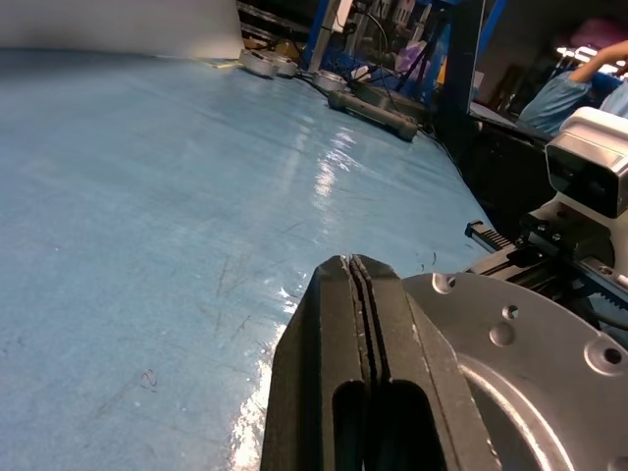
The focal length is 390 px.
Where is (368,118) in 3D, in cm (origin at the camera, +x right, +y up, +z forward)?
(12.4, 26.6, 86.7)

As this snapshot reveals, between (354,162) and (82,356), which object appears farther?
(354,162)

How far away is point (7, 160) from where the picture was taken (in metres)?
0.273

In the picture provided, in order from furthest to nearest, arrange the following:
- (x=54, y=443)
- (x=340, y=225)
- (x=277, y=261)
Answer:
(x=340, y=225)
(x=277, y=261)
(x=54, y=443)

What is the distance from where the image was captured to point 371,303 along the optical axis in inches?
2.97

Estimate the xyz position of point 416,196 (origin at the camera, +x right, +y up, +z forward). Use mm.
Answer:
(141, 54, 527)

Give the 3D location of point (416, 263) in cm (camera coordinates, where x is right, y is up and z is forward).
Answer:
(9.6, -2.6, 35.9)

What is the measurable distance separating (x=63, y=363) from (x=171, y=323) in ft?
0.165

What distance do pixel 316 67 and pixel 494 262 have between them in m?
1.058

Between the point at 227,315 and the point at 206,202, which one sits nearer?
the point at 227,315

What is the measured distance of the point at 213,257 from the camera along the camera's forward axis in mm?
258

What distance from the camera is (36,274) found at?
19.4 centimetres

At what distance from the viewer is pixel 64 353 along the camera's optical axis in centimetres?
16.2

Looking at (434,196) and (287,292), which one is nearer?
(287,292)

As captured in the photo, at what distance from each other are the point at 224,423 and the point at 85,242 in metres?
0.140

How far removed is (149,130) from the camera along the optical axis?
413 millimetres

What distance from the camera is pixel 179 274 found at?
0.758 feet

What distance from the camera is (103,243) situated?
0.758ft

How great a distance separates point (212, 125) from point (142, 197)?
0.770ft

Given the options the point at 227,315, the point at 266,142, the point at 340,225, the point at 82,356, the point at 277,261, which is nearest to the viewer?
the point at 82,356

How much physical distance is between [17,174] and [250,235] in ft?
0.546

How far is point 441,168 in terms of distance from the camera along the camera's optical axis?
75.5 centimetres

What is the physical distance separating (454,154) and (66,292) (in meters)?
0.761
